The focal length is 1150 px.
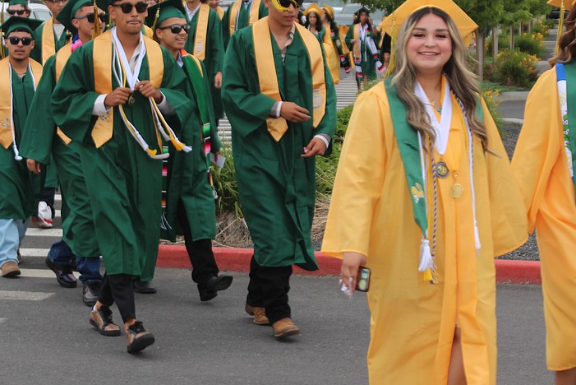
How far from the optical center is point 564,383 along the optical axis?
490 centimetres

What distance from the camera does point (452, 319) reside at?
4.32 m

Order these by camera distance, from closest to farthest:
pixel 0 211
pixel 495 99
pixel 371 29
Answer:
pixel 0 211, pixel 495 99, pixel 371 29

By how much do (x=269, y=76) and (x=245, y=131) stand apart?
363 millimetres

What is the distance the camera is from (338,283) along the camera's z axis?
845 centimetres

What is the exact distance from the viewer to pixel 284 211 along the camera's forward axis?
22.4ft

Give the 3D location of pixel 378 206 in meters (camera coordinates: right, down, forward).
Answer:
(0.34, 0.05, 4.39)

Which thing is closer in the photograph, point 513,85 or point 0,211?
point 0,211

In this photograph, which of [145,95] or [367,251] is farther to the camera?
[145,95]

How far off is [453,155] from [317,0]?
37.7m

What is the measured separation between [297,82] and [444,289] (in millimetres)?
2851

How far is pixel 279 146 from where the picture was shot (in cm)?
685

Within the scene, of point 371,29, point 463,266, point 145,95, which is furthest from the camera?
point 371,29

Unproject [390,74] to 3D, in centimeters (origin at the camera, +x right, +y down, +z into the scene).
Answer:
(40, -46, 447)

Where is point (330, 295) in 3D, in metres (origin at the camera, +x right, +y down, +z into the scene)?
(0.29, 0.71, 7.97)

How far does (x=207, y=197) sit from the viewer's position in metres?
7.34

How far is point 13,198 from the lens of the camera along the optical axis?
819 centimetres

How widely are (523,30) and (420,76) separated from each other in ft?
132

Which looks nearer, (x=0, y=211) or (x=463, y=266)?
(x=463, y=266)

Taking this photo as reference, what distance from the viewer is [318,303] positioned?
776 cm

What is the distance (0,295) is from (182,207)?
5.13 ft

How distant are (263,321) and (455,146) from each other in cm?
301

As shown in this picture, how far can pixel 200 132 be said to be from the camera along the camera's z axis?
22.8 feet
